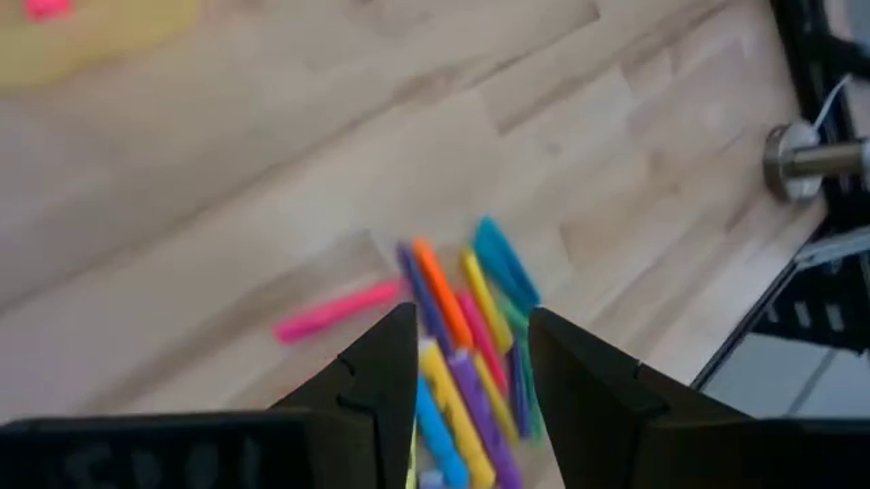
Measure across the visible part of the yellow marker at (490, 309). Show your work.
Actual size ≈ 8.4 cm
Edge pixels: (464, 248), (508, 351)
Apparent size = √((508 − 464)² + (351 − 248)²) = 112 px
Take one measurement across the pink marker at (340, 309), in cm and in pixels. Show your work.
Actual size ≈ 8.5 cm
Edge pixels: (276, 336), (403, 283)
Apparent size = √((403 − 276)² + (336 − 283)²) = 138 px
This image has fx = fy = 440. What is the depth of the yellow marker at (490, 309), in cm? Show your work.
Depth = focal length × actual size / apparent size = 440 × 8.4 / 112 = 33.0 cm
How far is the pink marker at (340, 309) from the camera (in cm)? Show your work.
Depth = focal length × actual size / apparent size = 440 × 8.5 / 138 = 27.1 cm
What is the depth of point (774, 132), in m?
0.51
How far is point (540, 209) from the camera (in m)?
0.35
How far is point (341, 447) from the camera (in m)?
0.05
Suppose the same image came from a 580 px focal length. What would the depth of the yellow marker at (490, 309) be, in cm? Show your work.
Depth = focal length × actual size / apparent size = 580 × 8.4 / 112 = 43.5 cm
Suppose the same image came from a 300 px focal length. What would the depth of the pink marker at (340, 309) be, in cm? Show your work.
Depth = focal length × actual size / apparent size = 300 × 8.5 / 138 = 18.5 cm
